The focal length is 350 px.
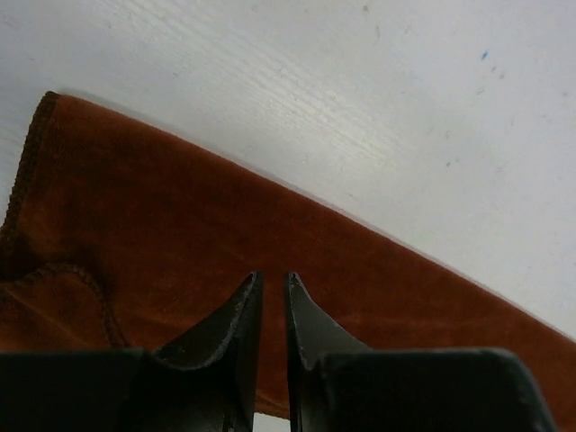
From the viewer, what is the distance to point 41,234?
0.548 ft

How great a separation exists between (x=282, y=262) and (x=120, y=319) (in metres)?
0.095

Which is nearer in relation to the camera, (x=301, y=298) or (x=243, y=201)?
(x=301, y=298)

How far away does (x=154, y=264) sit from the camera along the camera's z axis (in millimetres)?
186

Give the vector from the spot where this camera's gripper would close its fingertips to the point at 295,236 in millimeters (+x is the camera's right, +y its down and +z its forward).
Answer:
(9, -14, 55)

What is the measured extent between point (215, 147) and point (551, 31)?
20.6cm

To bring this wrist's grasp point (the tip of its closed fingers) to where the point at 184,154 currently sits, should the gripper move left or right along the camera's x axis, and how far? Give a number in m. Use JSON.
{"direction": "left", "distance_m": 0.045}

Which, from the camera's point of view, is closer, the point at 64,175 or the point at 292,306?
the point at 292,306

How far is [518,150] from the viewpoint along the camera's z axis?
0.226 metres

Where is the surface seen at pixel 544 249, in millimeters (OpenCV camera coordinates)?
(188, 23, 261)

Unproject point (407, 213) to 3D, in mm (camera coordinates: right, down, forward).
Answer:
(71, -3, 219)

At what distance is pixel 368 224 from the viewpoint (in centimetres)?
21.4

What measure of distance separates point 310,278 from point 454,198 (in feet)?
0.347

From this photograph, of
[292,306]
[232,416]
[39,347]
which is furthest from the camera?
[39,347]

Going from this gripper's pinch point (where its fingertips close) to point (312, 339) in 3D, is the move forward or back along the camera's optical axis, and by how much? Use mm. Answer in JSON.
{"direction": "back", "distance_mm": 69}

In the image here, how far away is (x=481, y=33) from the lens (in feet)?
0.632

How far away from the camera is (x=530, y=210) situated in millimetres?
245

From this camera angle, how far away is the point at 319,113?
18.4cm

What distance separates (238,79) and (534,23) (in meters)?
0.173

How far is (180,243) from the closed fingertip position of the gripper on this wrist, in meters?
0.066

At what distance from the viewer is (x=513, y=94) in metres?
0.211

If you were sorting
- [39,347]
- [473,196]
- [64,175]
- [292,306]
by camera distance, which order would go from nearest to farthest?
1. [292,306]
2. [64,175]
3. [39,347]
4. [473,196]

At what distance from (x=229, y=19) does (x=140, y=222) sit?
107 mm

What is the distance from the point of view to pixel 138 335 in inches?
7.72

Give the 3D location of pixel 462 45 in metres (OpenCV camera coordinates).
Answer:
(0.093, -0.096, 0.192)

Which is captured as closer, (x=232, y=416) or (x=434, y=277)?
(x=232, y=416)

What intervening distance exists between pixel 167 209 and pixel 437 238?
6.66 inches
